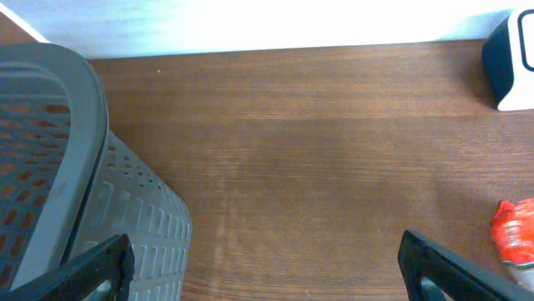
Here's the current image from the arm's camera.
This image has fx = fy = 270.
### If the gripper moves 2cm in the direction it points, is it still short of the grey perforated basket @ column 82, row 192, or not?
yep

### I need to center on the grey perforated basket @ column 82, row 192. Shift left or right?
left

